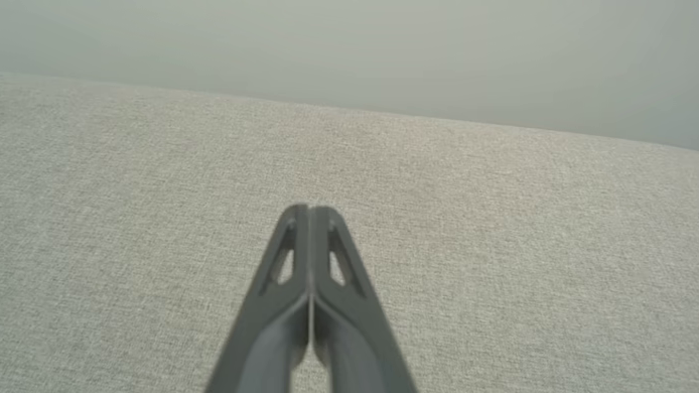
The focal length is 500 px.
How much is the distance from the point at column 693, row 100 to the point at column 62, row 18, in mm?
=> 834 mm
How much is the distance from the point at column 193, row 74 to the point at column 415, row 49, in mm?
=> 310 mm
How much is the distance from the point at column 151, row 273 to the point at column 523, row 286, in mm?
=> 210 mm
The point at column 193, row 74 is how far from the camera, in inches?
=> 26.8 in
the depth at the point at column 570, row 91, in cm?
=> 64.2 cm
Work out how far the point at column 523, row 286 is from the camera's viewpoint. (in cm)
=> 29.6 cm
